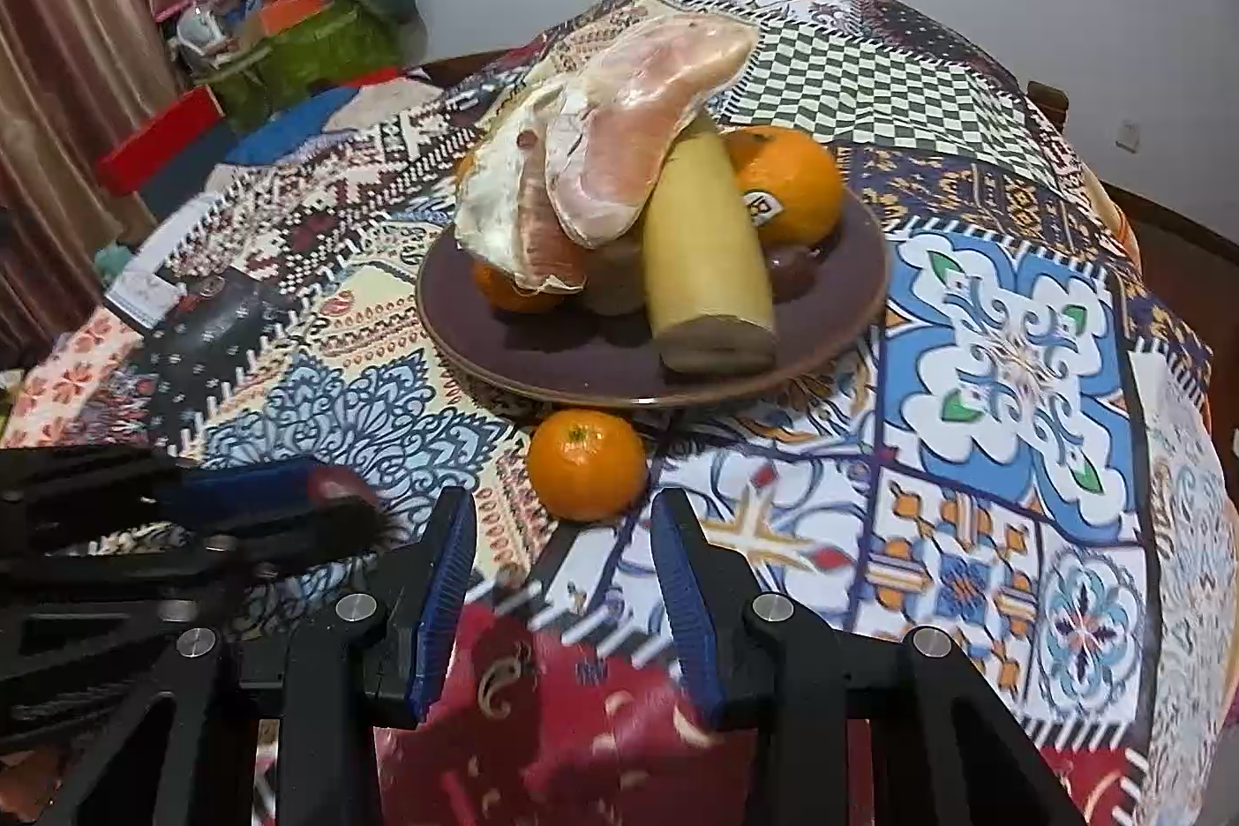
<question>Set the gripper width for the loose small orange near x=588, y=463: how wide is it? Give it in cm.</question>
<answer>3.4 centimetres</answer>
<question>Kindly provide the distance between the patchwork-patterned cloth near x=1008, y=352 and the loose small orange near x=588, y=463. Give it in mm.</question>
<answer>170 millimetres</answer>
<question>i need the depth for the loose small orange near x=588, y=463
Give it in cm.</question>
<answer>14.6 centimetres</answer>
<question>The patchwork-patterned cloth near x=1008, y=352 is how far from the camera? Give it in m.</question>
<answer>0.159 metres</answer>
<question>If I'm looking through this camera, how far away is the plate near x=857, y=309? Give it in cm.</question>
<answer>16.0 centimetres</answer>
